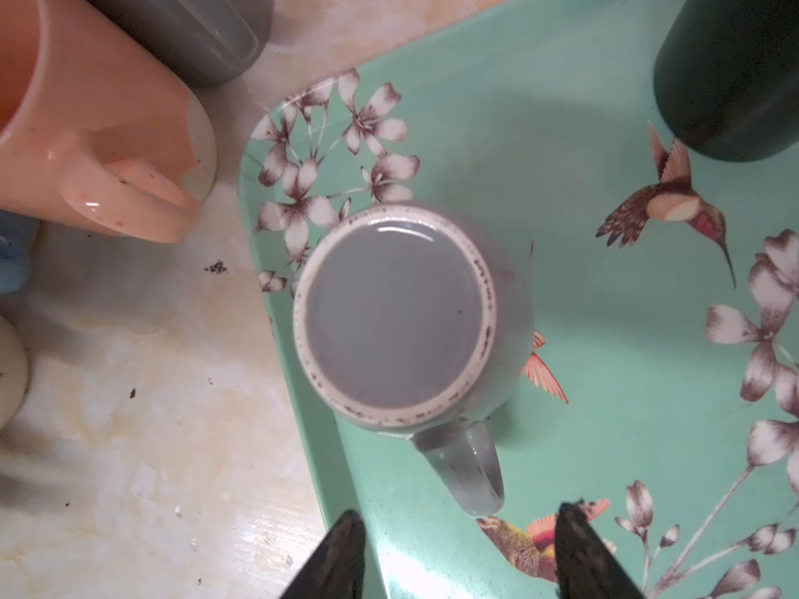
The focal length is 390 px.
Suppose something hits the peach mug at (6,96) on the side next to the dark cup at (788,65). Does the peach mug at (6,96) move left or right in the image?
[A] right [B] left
[B] left

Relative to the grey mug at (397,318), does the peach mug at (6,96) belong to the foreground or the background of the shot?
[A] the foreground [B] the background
[B] the background

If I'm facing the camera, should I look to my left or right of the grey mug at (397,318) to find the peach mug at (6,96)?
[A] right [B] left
[A] right

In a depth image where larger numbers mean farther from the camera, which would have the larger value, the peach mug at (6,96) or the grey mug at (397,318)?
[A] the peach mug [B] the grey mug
[A] the peach mug

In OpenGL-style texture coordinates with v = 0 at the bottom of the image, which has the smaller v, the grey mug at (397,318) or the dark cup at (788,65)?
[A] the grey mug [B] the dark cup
[A] the grey mug

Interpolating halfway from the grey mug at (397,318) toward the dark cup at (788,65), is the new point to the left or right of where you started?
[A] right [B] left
[A] right

